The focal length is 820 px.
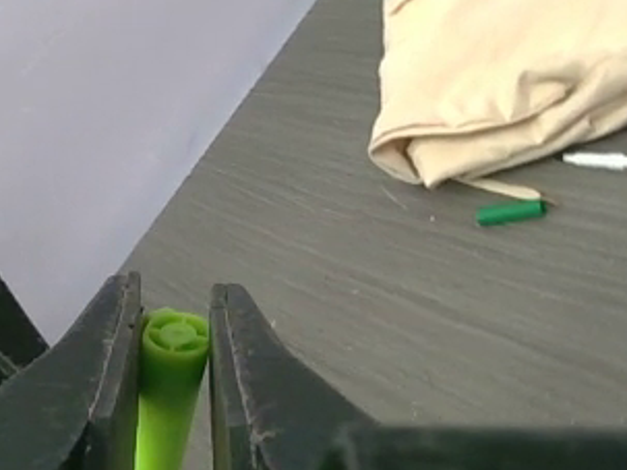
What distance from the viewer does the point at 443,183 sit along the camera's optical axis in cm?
59.5

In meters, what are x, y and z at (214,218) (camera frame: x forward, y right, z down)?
(0.723, -0.090, -0.015)

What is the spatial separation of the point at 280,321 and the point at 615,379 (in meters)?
0.237

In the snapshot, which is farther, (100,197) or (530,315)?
(100,197)

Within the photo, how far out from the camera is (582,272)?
49.8 centimetres

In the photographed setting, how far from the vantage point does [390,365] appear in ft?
1.750

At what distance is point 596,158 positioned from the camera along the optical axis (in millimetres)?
528

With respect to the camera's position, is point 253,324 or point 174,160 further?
point 174,160

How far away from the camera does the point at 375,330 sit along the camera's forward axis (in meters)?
0.556

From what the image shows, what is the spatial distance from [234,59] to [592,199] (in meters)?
0.458

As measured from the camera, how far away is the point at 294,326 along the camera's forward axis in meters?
0.595

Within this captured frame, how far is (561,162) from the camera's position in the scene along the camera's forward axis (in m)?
0.551

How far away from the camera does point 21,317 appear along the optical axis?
0.611ft

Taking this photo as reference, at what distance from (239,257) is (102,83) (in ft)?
0.793

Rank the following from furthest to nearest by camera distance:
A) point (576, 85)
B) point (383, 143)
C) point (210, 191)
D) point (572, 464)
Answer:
1. point (210, 191)
2. point (383, 143)
3. point (576, 85)
4. point (572, 464)

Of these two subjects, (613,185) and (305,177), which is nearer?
(613,185)

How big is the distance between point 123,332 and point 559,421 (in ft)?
1.268

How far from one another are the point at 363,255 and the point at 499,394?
0.154 meters

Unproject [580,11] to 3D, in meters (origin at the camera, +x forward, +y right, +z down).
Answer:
(0.554, 0.172, -0.146)

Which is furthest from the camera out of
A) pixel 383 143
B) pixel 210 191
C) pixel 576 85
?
pixel 210 191

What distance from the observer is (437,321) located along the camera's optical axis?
0.532 meters

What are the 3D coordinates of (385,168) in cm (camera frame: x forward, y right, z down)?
(58.4, 4.9, -4.7)

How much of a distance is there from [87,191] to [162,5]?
0.201 metres
